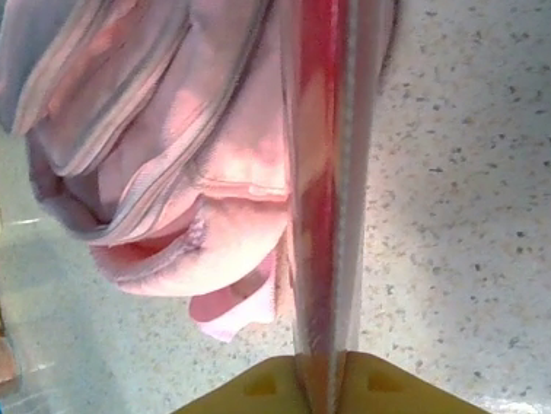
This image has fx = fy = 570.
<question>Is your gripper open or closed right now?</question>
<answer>Closed or nearly closed, around a long, shiny object</answer>
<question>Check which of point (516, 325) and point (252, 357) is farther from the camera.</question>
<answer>point (252, 357)</answer>
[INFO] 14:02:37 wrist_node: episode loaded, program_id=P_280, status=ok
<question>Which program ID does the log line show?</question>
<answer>The log line shows program ID P_280.</answer>
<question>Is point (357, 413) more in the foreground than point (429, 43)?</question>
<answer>yes</answer>
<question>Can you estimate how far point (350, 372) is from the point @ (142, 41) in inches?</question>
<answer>6.3 in</answer>
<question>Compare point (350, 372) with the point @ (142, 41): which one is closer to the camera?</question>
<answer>point (350, 372)</answer>
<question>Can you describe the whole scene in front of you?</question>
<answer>A crumpled pink fabric item with folds and seams lies on a pale, speckled surface. A long, shiny, see-through object with red in it runs down the middle of the view towards the yellow gripper fingers at the bottom. The fabric fills much of the upper left, while the right side is mostly bare surface.</answer>
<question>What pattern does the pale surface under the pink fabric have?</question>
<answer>Small dark and tan speckles</answer>
